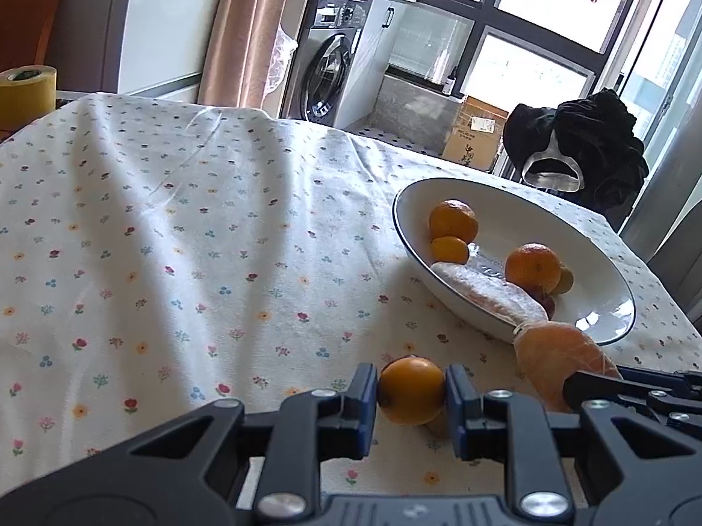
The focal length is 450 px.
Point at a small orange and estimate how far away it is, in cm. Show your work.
Location: (450, 218)
Edges: (428, 218), (478, 223)
Size in pixels = √((478 - 428)² + (223 - 218)²) = 50 px
Physical size ≈ 3.9 cm
Distance from the camera = focal length · physical size / size in pixels = 450 · 3.9 / 50 = 35.1 cm
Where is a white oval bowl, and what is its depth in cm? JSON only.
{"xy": [600, 304], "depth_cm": 34.9}
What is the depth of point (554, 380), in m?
0.203
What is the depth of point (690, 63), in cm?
125.8
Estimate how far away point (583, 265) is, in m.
0.388
